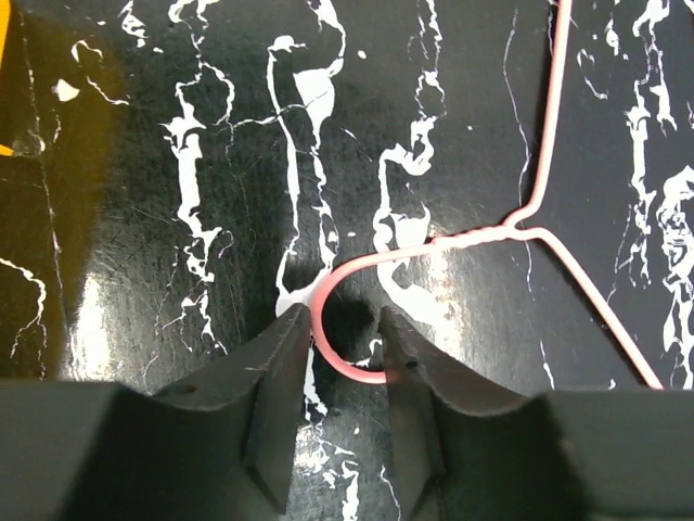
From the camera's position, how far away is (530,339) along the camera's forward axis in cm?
17.8

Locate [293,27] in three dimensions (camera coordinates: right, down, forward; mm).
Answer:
(-19, -83, 148)

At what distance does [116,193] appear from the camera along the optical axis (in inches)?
5.37

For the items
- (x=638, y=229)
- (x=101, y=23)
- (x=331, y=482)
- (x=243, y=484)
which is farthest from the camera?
(x=638, y=229)

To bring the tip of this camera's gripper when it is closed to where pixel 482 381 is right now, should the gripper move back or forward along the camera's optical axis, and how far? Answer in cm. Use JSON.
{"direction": "back", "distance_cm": 6.4}

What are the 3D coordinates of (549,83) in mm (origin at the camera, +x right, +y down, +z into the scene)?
(83, -75, 174)

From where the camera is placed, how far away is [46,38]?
13.0 cm

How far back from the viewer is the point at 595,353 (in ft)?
0.611

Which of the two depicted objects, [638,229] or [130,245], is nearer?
[130,245]

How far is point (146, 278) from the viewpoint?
0.459 ft

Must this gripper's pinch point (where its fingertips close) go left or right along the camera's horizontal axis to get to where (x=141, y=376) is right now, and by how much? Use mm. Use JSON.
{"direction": "left", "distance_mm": 67}

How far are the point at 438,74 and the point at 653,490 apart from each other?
160 millimetres

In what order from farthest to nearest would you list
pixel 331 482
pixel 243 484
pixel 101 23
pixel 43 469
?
pixel 331 482 > pixel 101 23 > pixel 243 484 > pixel 43 469

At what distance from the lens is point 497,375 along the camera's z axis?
174 mm

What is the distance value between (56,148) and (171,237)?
0.143 ft

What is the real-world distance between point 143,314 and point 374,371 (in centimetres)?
8.4

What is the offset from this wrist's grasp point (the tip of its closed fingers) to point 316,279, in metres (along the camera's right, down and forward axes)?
(-0.010, -0.014, 0.005)

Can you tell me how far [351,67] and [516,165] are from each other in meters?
0.077

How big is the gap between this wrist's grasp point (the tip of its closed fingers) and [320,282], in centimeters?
1.6

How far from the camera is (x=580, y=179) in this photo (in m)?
0.180

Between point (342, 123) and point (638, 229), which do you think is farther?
point (638, 229)

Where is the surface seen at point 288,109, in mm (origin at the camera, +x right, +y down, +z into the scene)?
(-21, -55, 149)

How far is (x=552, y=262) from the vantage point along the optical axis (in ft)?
0.586

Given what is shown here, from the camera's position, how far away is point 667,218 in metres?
0.193

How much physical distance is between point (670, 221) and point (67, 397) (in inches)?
9.32

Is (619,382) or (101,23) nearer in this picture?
(101,23)

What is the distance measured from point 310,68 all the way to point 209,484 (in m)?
0.137
